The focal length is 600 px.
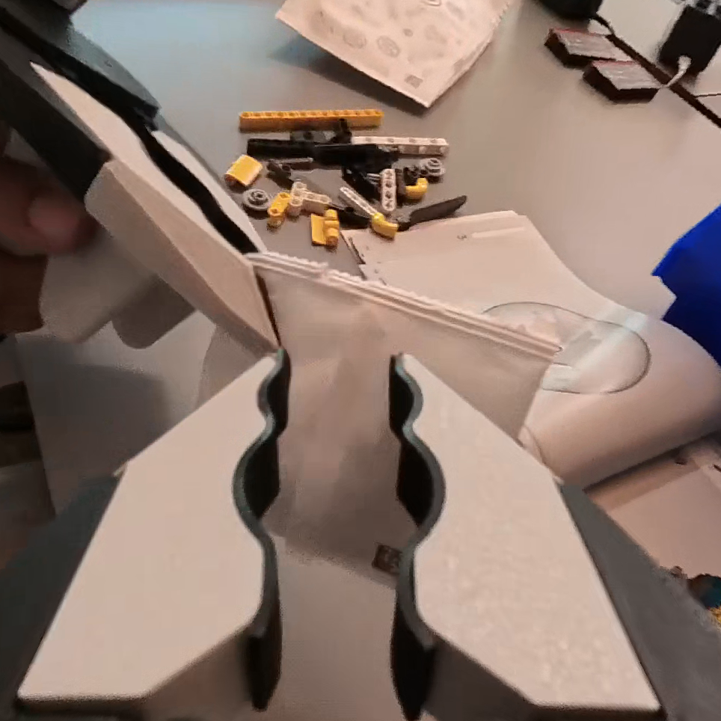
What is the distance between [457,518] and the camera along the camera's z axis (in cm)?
8.5

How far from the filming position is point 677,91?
61.2cm

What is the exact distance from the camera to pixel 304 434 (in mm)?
158

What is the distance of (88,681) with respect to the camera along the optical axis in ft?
0.20

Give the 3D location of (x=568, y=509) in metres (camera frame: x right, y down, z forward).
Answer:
(0.030, 0.022, 0.087)

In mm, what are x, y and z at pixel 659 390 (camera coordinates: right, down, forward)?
(135, 16, 280)

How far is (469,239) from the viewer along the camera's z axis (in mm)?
378

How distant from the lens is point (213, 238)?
163 millimetres

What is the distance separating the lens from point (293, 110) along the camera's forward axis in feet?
1.44

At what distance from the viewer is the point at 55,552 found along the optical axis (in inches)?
3.04

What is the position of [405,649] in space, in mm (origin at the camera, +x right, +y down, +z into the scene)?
(6, 39, 77)

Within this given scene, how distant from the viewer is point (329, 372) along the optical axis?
0.16 m
